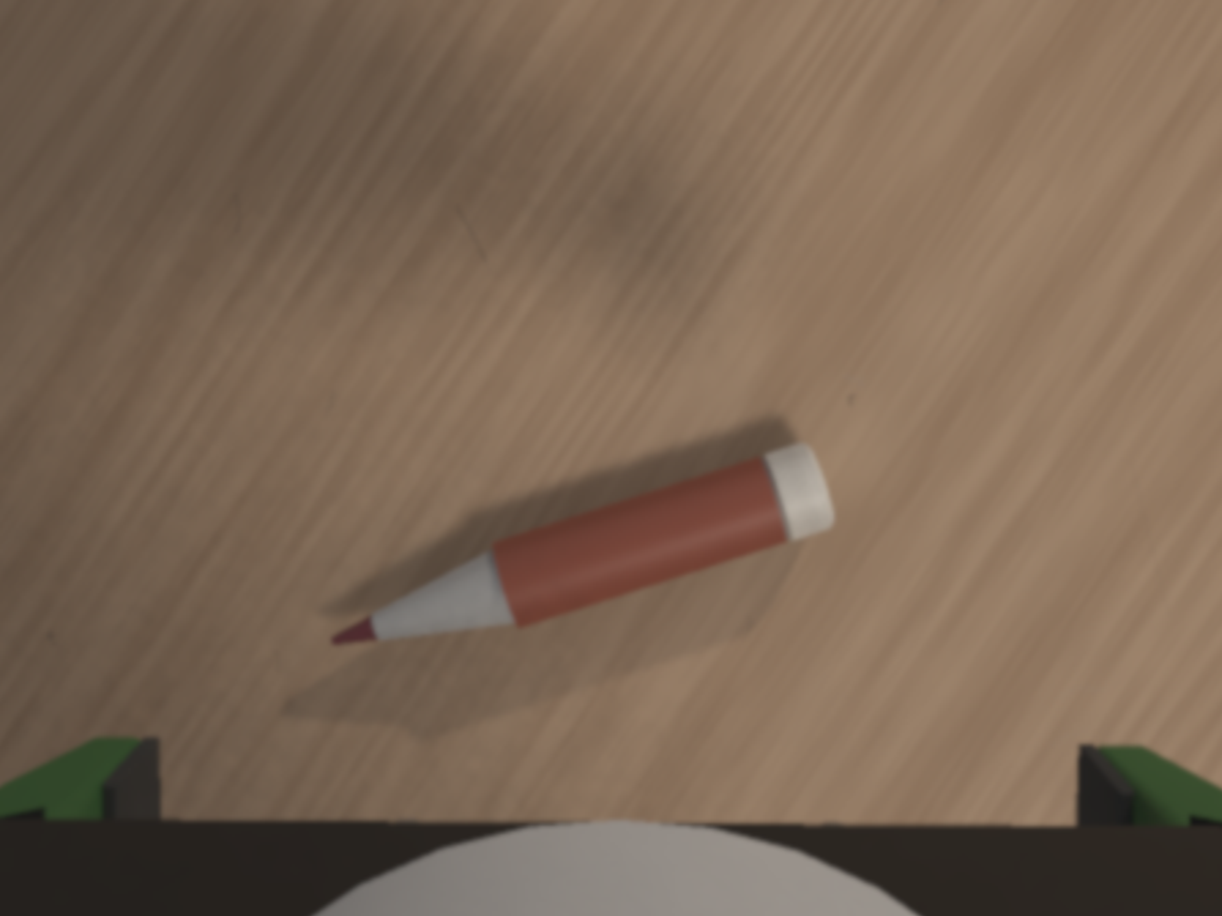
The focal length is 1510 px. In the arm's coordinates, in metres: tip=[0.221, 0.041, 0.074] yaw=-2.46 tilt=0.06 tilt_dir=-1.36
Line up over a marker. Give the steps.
Marker: at (616, 548)
Going straight down, the gripper lands at: (607, 600)
Gap right in the image ≈ 0.001 m
Gap up in the image ≈ 0.011 m
Image right, in the arm's axes = (cos(yaw), sin(yaw)) = (cos(-2.46), sin(-2.46)) = (-0.777, -0.630)
Image up, in the arm's axes = (-sin(yaw), cos(yaw)) = (0.630, -0.777)
Move = gap right × image right + gap up × image up = 0.001 × (-0.777, -0.630) + 0.011 × (0.630, -0.777) = (0.006, -0.009) m
Goal = tip + move = (0.221, 0.041) + (0.006, -0.009) = (0.227, 0.032) m
Distance to move = √(0.006² + (-0.009)²) = 0.011 m
Lined up before moving (within 0.02 m)? 0.011 < 0.02, so yes
